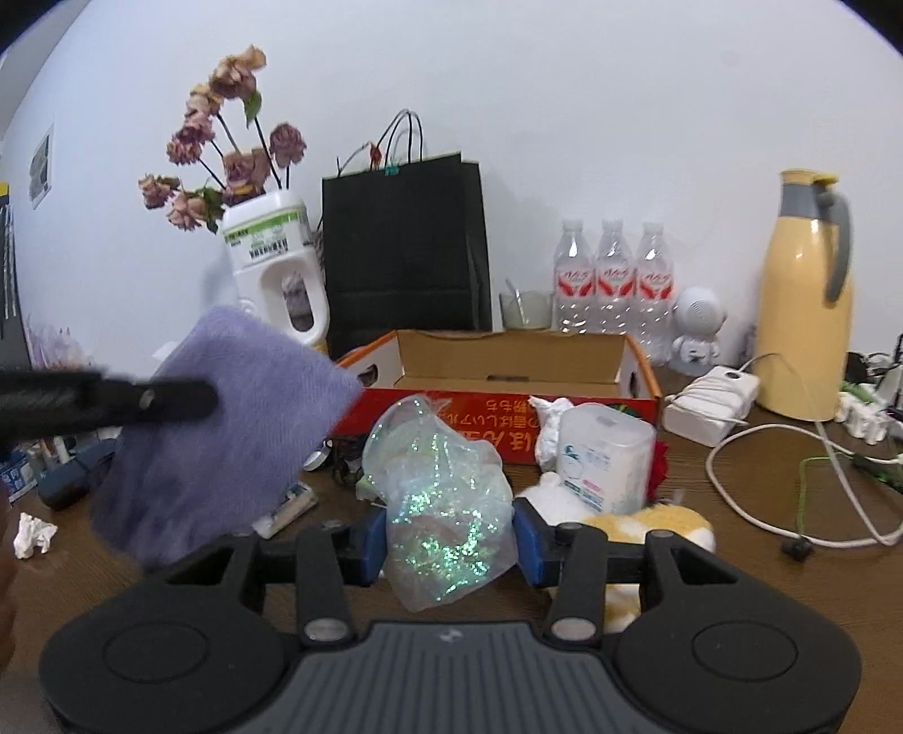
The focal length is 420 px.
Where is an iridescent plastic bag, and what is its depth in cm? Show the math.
Position in the image: (443, 488)
Endpoints: (387, 509), (508, 483)
Size in the image = √((508 − 387)² + (509 − 483)²) = 124 px
Physical size ≈ 3.9 cm
Depth = focal length × physical size / size in the image = 420 × 3.9 / 124 = 13.2 cm
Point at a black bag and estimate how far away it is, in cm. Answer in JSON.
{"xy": [406, 258], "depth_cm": 60.2}
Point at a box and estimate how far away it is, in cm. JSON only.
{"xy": [490, 406], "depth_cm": 36.1}
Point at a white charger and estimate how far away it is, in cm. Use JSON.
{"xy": [716, 403], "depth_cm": 38.5}
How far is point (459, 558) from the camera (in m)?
0.121
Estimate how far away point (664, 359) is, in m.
0.622
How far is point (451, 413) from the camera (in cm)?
37.5
